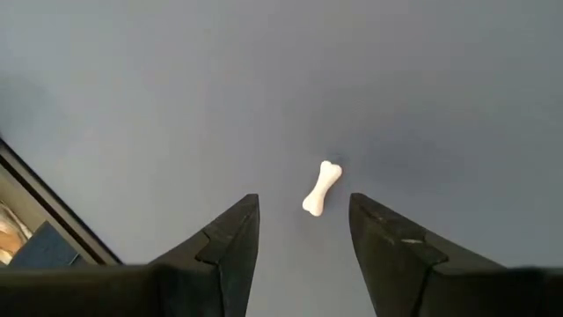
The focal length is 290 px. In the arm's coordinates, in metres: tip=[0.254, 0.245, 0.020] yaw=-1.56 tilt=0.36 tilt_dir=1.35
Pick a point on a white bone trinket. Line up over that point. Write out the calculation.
White bone trinket: pixel (320, 187)
Spot straight below the gripper: (323, 181)
Gap right in the image ≈ -0.001 m
Gap up in the image ≈ -0.002 m
Image right, in the arm's axes = (cos(yaw), sin(yaw)) = (cos(-1.56), sin(-1.56)) = (0.011, -1.000)
Image up, in the arm's axes = (-sin(yaw), cos(yaw)) = (1.000, 0.011)
Move = gap right · image right + gap up · image up = -0.001 · (0.011, -1.000) + (-0.002) · (1.000, 0.011) = (-0.002, 0.001) m
New position = tip + move = (0.254, 0.245) + (-0.002, 0.001) = (0.252, 0.246) m
Distance to move = √((-0.002)² + 0.001²) = 0.002 m
Lined up before the move (within 0.02 m)? 0.002 < 0.02, so yes
